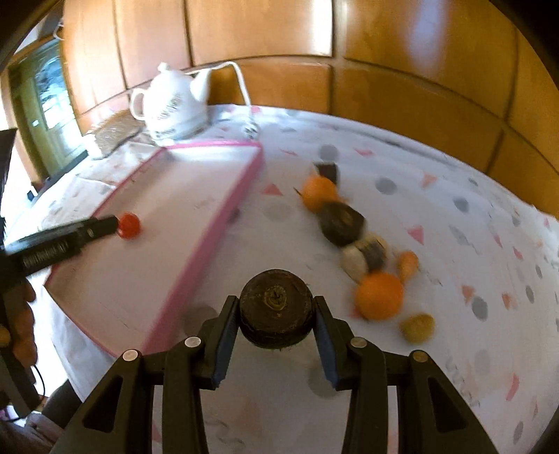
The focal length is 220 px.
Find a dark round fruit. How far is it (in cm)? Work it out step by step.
Position in the image: (276, 306)
Endpoints: (239, 309), (314, 309)
Apparent size = 314 − 239 = 75 px
Physical size ≈ 3.8 cm
Depth = focal length × physical size / apparent size = 220 × 3.8 / 75 = 11.1 cm
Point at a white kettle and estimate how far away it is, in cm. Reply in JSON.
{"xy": [175, 108], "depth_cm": 34.5}
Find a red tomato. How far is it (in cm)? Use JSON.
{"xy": [129, 222], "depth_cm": 19.9}
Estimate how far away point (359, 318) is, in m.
0.155
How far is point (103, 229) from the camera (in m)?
0.142
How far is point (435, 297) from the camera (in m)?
0.160
